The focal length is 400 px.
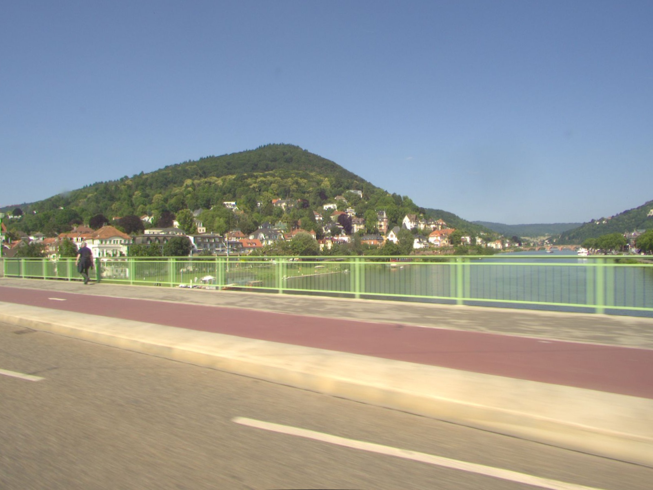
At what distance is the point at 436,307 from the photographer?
868 cm

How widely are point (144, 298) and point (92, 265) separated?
6.77 meters

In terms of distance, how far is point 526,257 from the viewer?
26.6ft

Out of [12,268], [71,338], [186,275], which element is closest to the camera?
[71,338]

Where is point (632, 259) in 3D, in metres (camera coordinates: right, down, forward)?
(5.38, 0.26, 7.22)

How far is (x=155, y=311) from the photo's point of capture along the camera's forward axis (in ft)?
29.0

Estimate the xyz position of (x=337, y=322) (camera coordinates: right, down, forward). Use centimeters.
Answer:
(19, 135, 727)

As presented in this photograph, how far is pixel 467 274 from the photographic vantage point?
28.4 ft

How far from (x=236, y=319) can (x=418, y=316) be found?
3.49 metres

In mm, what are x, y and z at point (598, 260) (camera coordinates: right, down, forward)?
(4885, 278, 7379)

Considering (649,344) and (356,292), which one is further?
(356,292)

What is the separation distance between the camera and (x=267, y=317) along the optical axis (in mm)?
7885

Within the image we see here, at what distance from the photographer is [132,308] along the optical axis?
944 centimetres

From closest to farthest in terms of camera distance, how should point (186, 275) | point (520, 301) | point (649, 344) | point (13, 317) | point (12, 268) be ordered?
point (649, 344)
point (520, 301)
point (13, 317)
point (186, 275)
point (12, 268)

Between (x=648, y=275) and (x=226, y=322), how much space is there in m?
7.45

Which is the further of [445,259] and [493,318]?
[445,259]

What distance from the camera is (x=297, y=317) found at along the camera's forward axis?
786 cm

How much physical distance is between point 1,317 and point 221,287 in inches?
220

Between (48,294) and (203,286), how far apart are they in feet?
16.0

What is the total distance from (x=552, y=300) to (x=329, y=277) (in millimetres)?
5054

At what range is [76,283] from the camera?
1615 cm

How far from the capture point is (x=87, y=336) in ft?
22.9
